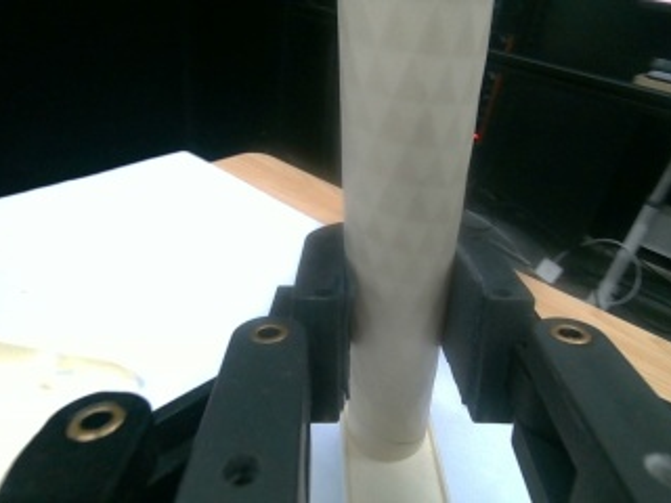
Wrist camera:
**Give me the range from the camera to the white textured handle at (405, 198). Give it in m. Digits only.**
0.075

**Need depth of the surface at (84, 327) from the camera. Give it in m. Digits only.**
0.260

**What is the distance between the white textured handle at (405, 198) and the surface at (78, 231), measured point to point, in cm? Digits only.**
32.8

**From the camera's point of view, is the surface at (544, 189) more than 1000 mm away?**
yes

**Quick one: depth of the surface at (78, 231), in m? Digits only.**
0.338

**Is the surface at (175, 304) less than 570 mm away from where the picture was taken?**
yes

